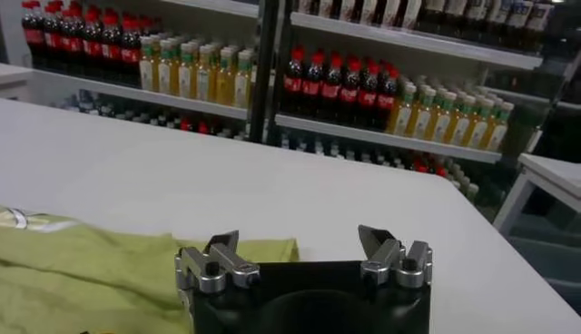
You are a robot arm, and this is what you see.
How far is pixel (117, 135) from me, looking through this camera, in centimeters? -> 59.1 cm
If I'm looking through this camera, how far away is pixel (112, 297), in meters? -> 0.281 m
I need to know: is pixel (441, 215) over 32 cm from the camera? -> yes
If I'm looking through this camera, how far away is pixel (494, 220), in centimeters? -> 113.5 cm
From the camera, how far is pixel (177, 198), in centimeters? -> 44.2 cm
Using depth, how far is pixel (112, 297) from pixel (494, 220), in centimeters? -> 126.7 cm
